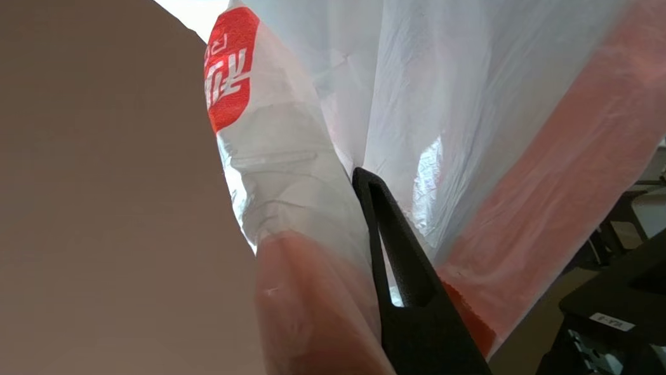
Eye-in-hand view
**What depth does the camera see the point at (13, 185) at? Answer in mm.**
Roughly 718 millimeters.

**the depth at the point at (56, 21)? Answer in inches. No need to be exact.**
Close to 30 inches.

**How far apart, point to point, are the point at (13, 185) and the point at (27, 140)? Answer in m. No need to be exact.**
Estimated: 0.08 meters.

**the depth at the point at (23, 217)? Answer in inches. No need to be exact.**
Depth: 28 inches.

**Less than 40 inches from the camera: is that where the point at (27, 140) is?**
yes

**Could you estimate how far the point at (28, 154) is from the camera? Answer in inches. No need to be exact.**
Approximately 29 inches.

